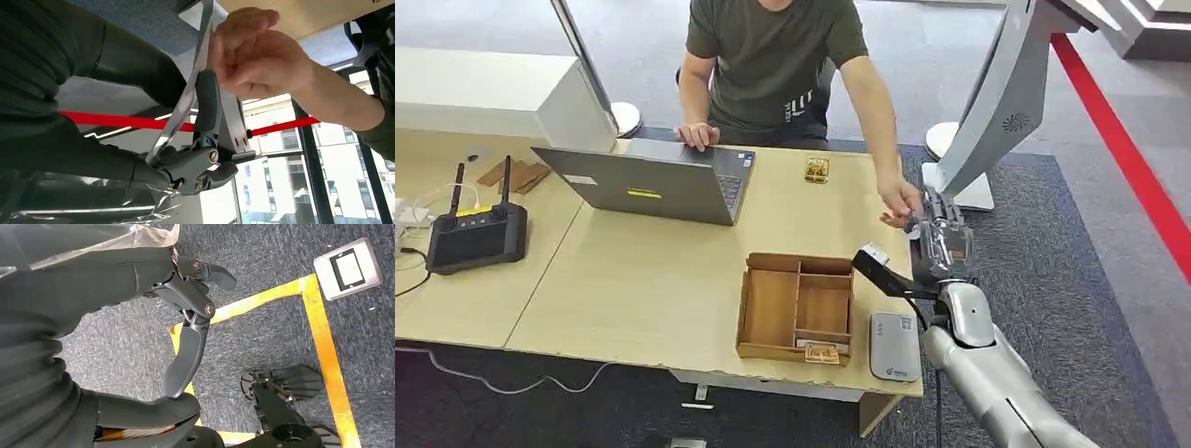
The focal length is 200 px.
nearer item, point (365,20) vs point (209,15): Point (365,20).
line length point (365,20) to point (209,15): 81.3 cm.
